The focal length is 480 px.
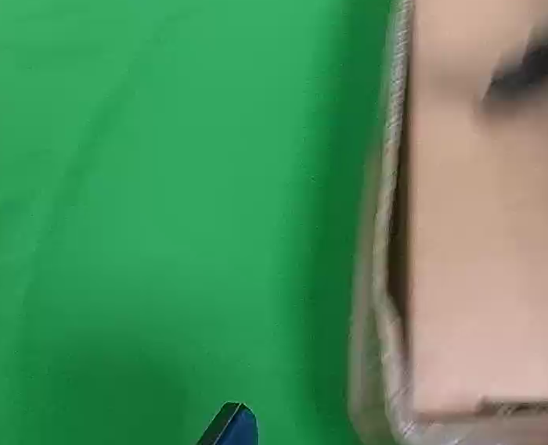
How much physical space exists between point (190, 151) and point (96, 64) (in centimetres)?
10.4

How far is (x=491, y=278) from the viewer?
6.10 inches

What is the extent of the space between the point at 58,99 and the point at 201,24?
102 mm

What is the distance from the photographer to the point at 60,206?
253mm

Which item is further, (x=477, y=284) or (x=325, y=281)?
(x=325, y=281)

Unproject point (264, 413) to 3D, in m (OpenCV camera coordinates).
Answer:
(-0.007, 0.084, 0.203)

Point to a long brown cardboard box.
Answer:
(504, 175)

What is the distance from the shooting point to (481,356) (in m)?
0.14

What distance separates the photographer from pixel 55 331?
0.747 feet

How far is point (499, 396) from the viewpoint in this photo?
0.14 meters

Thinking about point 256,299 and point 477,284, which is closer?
point 477,284

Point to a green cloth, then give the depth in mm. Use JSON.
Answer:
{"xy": [89, 206], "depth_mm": 251}

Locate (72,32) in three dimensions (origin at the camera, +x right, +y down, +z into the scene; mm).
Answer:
(-152, -135, 306)

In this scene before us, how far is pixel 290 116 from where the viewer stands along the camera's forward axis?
0.26m

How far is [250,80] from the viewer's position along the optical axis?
27.0 centimetres

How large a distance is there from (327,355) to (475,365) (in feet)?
0.26

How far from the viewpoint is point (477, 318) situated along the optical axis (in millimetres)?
150

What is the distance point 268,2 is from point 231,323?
0.670ft
